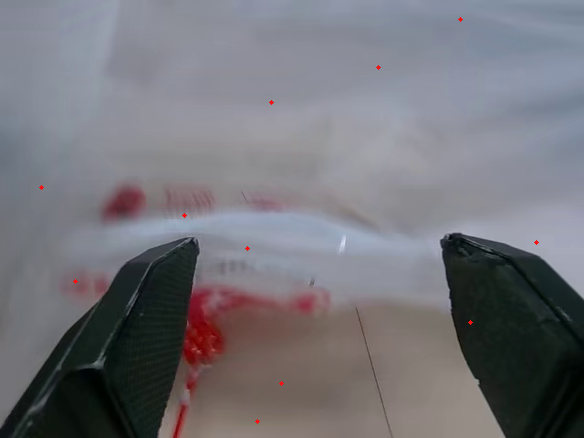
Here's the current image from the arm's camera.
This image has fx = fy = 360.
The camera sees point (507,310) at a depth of 7.0 cm.
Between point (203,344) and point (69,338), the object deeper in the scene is point (203,344).
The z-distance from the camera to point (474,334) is 8.1 cm.
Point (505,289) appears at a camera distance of 7.0 cm.
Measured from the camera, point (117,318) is 6.1 cm away.
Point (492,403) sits 7.5 cm from the camera.
